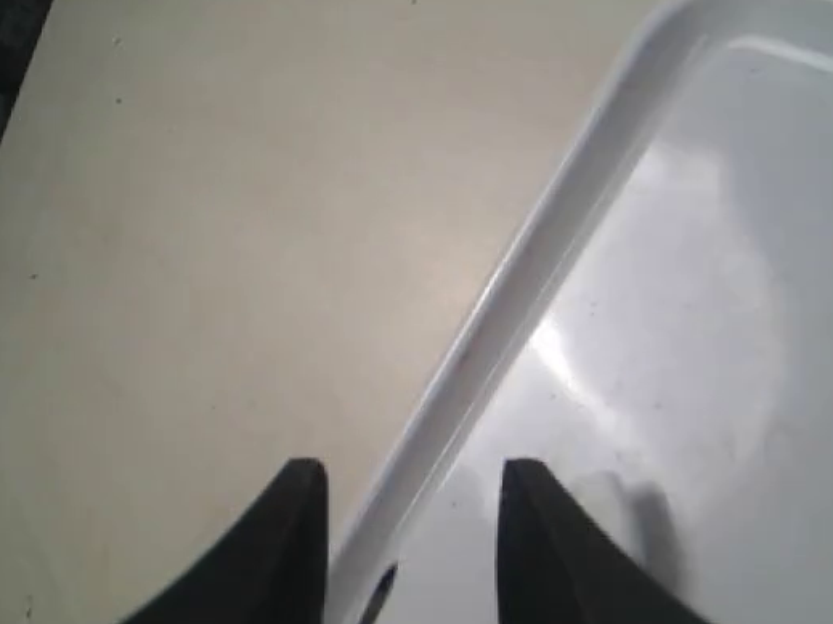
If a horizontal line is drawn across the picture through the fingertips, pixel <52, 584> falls below it.
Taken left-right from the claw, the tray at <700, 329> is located 0.073 m right.
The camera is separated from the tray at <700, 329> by 0.202 m.
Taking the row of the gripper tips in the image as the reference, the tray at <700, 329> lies above it.
